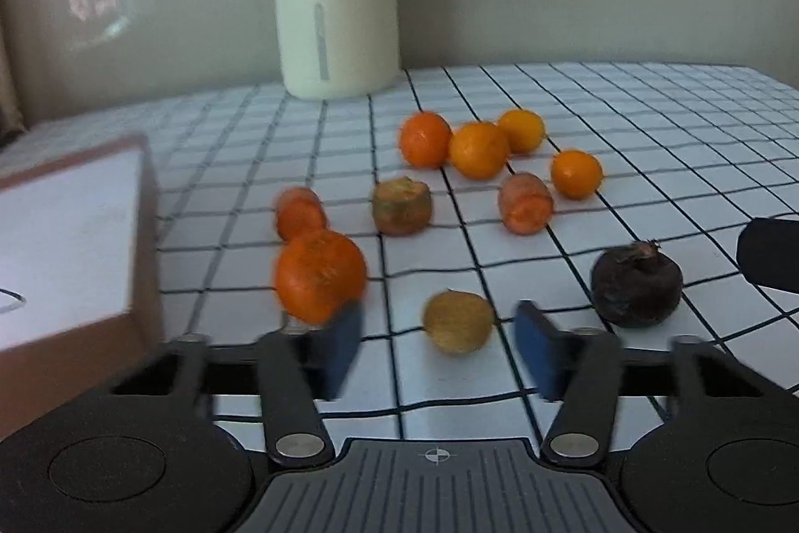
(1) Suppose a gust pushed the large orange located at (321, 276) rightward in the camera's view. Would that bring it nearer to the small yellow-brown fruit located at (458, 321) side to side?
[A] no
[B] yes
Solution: B
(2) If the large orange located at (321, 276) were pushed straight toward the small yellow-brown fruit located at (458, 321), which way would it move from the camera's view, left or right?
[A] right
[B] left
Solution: A
